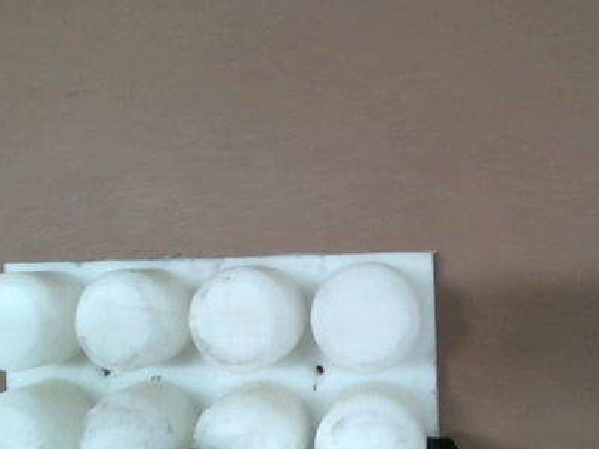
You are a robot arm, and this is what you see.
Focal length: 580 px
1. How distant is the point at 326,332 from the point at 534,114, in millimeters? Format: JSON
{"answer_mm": 79}
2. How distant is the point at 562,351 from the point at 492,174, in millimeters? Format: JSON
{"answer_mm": 50}
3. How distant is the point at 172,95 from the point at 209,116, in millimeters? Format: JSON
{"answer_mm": 13}
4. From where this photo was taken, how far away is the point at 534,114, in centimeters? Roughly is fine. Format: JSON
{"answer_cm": 15}
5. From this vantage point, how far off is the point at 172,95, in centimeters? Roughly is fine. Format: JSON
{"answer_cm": 17}
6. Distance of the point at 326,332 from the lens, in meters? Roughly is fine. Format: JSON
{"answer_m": 0.13}
